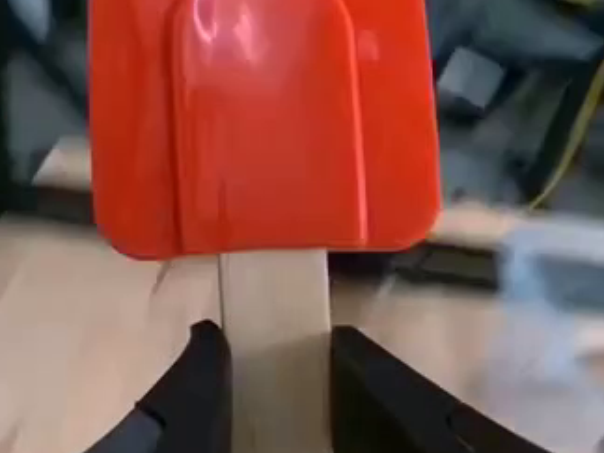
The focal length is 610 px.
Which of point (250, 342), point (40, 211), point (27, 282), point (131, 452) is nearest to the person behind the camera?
point (131, 452)

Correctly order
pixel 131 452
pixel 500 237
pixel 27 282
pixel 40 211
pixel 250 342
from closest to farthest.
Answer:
pixel 131 452 < pixel 250 342 < pixel 27 282 < pixel 40 211 < pixel 500 237

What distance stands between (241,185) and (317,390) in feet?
0.117

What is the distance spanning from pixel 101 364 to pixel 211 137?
41.2 centimetres

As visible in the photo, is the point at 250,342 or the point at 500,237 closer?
the point at 250,342

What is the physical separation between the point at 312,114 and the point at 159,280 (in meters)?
0.481

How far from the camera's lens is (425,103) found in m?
0.103

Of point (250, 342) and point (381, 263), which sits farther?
point (381, 263)

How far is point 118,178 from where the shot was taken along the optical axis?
0.099 m

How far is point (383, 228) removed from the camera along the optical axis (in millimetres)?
102

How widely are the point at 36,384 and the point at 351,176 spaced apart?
0.415 metres

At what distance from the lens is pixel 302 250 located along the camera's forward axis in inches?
3.99

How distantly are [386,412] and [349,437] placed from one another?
0.015 metres

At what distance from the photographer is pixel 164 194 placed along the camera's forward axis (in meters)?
0.100

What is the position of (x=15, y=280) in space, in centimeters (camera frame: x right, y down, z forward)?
(-26.2, 4.9, 52.2)

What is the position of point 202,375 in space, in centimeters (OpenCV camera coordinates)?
(-1.4, 2.1, 8.2)

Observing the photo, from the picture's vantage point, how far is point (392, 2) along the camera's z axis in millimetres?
102

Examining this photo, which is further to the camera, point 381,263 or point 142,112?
point 381,263

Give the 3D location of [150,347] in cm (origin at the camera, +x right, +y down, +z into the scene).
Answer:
(-12.7, 10.1, 48.8)

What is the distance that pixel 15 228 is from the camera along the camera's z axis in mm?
581

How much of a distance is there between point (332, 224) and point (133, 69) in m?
0.042

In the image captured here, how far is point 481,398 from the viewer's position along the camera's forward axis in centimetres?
51.3

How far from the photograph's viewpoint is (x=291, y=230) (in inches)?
3.92
